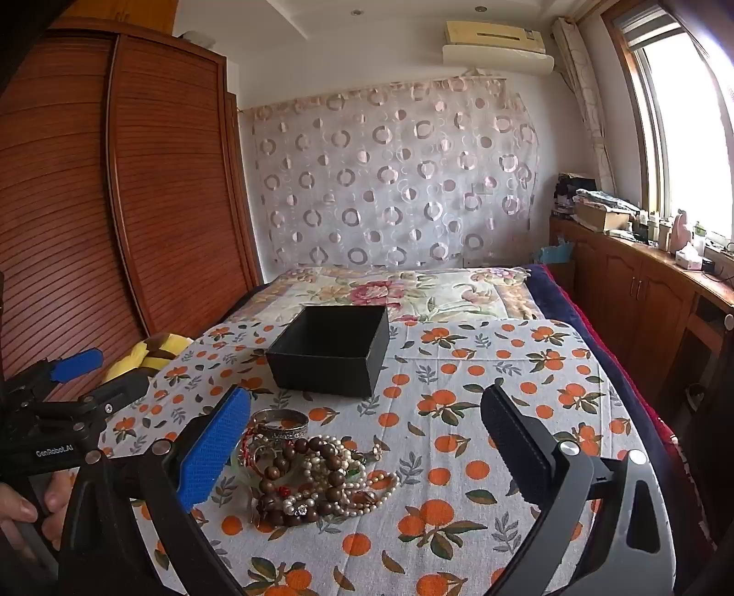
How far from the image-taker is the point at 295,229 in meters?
2.264

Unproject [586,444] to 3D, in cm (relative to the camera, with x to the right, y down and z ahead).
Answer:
(21.7, 13.2, 19.0)

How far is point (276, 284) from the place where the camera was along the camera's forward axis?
145.2 cm

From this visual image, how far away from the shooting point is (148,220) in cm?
76.3

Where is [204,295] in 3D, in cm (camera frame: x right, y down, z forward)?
(-70.4, -5.8, 109.5)

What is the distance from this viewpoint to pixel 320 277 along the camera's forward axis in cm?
151.3

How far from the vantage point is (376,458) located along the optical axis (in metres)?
0.232

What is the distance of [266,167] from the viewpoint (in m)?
2.057

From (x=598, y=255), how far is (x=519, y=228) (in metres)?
0.764

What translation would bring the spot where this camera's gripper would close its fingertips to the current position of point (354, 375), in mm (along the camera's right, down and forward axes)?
(-13, 35, 171)

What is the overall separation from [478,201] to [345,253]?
45.07 inches

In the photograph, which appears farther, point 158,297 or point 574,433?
point 158,297

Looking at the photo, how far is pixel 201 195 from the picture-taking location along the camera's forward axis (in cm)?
103.7

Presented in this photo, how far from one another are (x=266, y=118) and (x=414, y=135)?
1.233m

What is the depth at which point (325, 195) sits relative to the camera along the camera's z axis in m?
2.105

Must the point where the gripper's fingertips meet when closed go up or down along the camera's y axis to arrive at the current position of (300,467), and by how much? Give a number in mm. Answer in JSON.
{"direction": "down", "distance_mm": 104}

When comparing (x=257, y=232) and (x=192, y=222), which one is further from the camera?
(x=257, y=232)

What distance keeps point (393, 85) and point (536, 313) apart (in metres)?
1.887

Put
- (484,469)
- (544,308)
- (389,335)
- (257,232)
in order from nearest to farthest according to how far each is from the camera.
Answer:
1. (484,469)
2. (389,335)
3. (544,308)
4. (257,232)

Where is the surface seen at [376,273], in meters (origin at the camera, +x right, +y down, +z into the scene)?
(0.060, -0.193, 1.517)

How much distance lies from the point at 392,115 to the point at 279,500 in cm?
225.3

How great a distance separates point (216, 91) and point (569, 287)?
2412 millimetres

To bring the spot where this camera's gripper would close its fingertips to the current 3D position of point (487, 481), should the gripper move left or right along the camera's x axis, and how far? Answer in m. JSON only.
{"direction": "right", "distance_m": 0.102}

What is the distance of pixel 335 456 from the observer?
21.2 cm

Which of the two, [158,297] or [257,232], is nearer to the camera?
[158,297]

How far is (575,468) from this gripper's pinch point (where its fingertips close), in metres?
0.096

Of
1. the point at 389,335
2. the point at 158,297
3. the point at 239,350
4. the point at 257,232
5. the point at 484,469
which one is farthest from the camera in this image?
the point at 257,232
